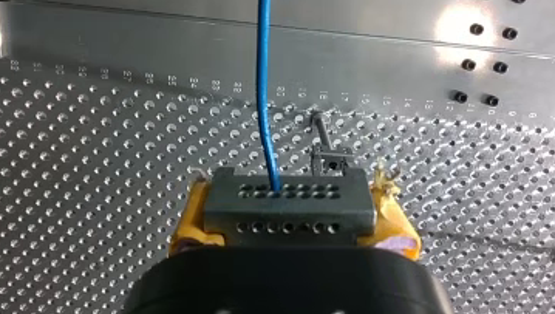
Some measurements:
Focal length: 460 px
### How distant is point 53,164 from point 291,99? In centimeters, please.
approx. 24.0 centimeters

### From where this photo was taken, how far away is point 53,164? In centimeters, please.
approx. 45.7 centimeters

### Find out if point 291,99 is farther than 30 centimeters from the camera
yes

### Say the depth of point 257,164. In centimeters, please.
approx. 45.7 centimeters

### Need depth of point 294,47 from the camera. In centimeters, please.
approx. 41.8 centimeters

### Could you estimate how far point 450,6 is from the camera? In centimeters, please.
approx. 40.6 centimeters

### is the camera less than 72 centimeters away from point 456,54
yes

